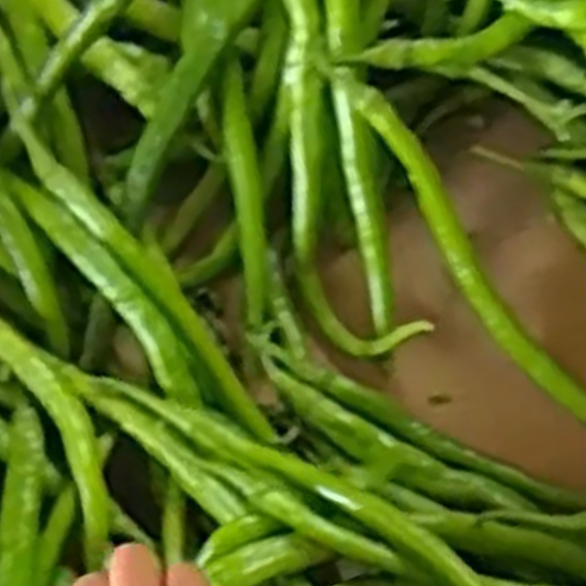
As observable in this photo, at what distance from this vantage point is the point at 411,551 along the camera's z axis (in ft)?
1.66

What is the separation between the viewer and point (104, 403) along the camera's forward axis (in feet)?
1.87

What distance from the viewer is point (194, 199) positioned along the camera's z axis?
629 millimetres

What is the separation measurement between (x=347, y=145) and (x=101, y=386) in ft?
0.54

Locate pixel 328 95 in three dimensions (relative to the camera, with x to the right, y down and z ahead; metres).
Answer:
(0.018, -0.093, 0.584)

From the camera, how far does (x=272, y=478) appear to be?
0.53 m

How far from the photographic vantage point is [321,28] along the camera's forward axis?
22.41 inches

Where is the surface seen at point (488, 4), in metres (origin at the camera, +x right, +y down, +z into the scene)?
(0.095, -0.138, 0.582)

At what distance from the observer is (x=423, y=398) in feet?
1.97

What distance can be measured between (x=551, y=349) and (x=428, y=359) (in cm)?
7.0

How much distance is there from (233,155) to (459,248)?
121mm

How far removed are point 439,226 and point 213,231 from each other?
124 millimetres

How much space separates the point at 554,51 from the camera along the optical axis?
0.61m

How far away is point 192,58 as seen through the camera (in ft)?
1.90

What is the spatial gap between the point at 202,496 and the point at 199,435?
3.0cm

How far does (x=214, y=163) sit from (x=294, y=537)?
0.20 m

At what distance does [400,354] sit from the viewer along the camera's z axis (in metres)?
0.61

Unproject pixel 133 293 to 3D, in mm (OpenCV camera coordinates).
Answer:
(-75, 1, 577)
